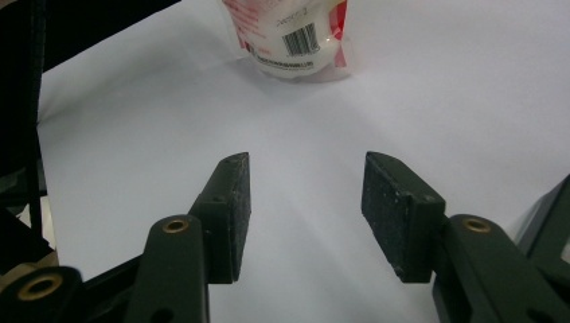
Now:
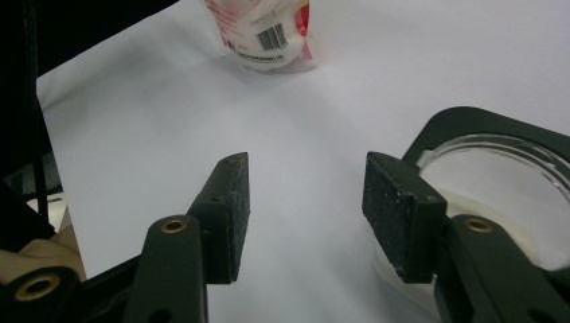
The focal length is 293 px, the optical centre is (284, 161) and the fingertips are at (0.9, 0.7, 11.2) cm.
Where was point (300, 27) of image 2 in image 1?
[335, 29]
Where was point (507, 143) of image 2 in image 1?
out of view
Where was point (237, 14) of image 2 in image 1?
[259, 11]
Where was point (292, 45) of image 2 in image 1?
[324, 49]
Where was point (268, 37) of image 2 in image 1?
[296, 39]
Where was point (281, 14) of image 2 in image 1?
[314, 12]
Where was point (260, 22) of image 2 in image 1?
[288, 21]
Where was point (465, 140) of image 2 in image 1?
out of view
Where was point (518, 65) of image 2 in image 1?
out of view
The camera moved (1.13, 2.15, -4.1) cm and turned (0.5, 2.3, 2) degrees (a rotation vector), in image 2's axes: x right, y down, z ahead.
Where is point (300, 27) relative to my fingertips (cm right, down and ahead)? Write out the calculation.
In image 1: (335, 29)
Lens distortion: small
Without the rotation = (335, 29) rotated by (-0.5, -2.3, -2) degrees = (318, 31)
Parallax in x = 318 - 300 = 18 px
Pixels from centre = 318 - 284 = 34 px
Depth = (focal length * move right - pixels from centre * move ahead) / parallax = (293 * 1.13 - 34 * (-4.1)) / 18 = (331.09 - (-139.4)) / 18 = 470.49 / 18 = 26.1 cm
Right of the camera = (x - centre x) * depth / focal length = (300 - 284) * 26.1 / 293 = 1.4 cm
Down from the camera = (y - centre y) * depth / focal length = (27 - 161) * 26.1 / 293 = -11.9 cm
Offset = (right, down, depth) - fingertips = (1.4, -11.9, 26.1) - (0.9, 0.7, 11.2) = (0.5, -12.6, 14.9) cm
Would the fingertips close on that exact spot? no
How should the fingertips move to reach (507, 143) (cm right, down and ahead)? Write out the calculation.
In image 1: out of view, so can't triangulate
Estimated depth: about 12.2 cm
Right of the camera = (x - centre x) * depth / focal length = (507 - 284) * 12.2 / 293 = 9.3 cm
Down from the camera = (y - centre y) * depth / focal length = (143 - 161) * 12.2 / 293 = -0.7 cm
Offset = (right, down, depth) - fingertips = (9.3, -0.7, 12.2) - (0.9, 0.7, 11.2) = (8.4, -1.4, 1.0) cm
Would the fingertips close on that exact spot? no
